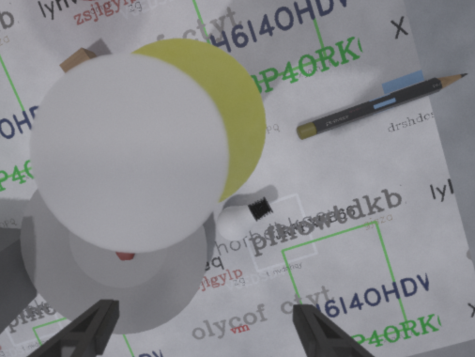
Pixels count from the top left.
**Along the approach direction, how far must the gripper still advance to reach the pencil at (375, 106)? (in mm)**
about 110 millimetres

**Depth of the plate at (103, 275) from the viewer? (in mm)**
about 247 millimetres

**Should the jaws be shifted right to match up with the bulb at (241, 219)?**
yep

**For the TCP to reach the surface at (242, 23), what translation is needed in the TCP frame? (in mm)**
25 millimetres right, then 135 millimetres up, then 122 millimetres forward

